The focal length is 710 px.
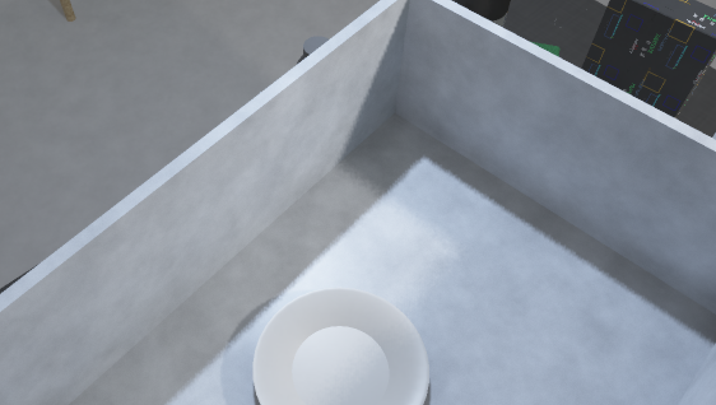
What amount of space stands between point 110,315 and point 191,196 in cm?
11.5

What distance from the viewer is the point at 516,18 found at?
89.1cm

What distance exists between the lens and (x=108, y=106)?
6.293ft

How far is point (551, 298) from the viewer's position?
0.66 m

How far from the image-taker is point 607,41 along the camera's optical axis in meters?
0.67

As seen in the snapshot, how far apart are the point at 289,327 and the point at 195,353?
0.09m

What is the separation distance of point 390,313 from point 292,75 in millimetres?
224

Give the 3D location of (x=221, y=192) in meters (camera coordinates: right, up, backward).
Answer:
(-0.114, 0.008, -0.584)

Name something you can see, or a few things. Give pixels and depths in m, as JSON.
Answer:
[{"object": "box", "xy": [656, 43], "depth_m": 0.640}, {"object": "plate", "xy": [340, 371], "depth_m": 0.607}]

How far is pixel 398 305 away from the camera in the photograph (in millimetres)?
651

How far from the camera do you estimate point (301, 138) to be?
2.112 ft

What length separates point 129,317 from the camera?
0.58 m

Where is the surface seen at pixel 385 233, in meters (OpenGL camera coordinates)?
(0.026, -0.030, -0.695)

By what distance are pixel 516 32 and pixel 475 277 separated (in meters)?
0.35

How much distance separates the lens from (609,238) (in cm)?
69.0
